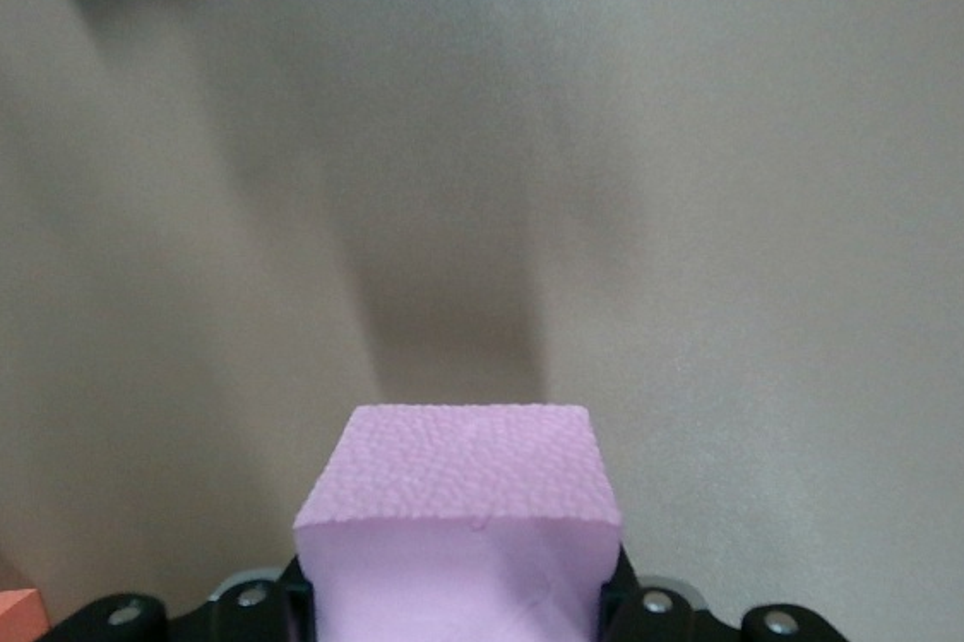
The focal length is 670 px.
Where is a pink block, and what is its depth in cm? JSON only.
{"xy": [459, 526], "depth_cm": 11.8}
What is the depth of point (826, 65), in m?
0.217
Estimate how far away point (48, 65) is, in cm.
24.9
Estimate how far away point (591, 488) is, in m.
0.129
